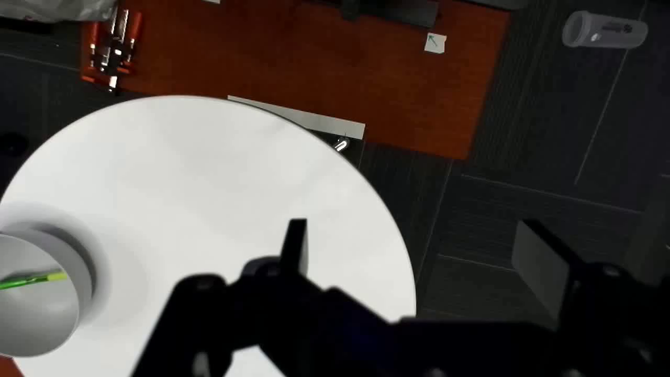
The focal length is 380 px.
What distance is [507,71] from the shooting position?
1258mm

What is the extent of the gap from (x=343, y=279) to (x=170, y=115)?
31.2cm

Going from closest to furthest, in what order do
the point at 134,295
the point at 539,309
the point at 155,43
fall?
1. the point at 134,295
2. the point at 155,43
3. the point at 539,309

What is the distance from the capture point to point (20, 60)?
123.6 centimetres

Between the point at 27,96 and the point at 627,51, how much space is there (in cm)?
196.2

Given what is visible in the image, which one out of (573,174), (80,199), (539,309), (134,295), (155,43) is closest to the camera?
(80,199)

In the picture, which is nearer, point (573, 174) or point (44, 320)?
point (44, 320)

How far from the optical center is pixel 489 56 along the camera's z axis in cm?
124.4

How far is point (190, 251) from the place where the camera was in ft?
1.72

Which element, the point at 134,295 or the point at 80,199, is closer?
the point at 80,199

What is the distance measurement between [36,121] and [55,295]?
3.450 feet

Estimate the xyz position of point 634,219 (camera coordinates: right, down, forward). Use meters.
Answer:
(1.094, 0.110, 1.418)

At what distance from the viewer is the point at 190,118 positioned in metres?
0.47

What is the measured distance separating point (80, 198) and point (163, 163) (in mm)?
124

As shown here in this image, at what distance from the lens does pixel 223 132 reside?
47.9 cm

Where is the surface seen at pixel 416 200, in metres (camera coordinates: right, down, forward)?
(0.286, 0.038, 1.390)

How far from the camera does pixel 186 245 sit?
1.716 ft

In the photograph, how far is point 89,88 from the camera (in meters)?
1.26

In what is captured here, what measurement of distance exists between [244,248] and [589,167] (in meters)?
1.32

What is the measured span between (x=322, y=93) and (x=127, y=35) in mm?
627

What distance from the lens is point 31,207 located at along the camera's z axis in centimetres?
50.6

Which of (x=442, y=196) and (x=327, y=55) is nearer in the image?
(x=327, y=55)

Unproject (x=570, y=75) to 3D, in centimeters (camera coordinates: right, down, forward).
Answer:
(76.3, -37.6, 126.0)
